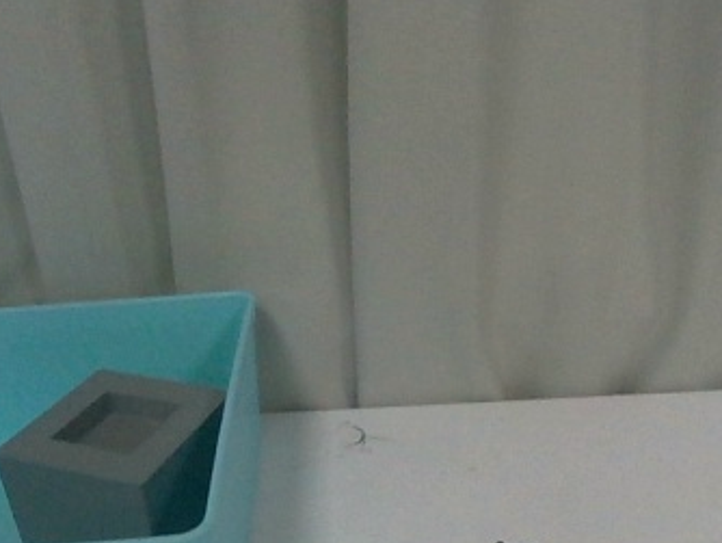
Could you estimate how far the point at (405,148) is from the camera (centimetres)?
~50.7 cm

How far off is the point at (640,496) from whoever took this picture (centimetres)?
~50.2 cm

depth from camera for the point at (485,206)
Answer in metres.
~0.532 m

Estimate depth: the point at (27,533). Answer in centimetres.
~45.6 cm

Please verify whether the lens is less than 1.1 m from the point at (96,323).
yes

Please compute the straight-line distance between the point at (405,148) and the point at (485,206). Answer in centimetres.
~6.4 cm

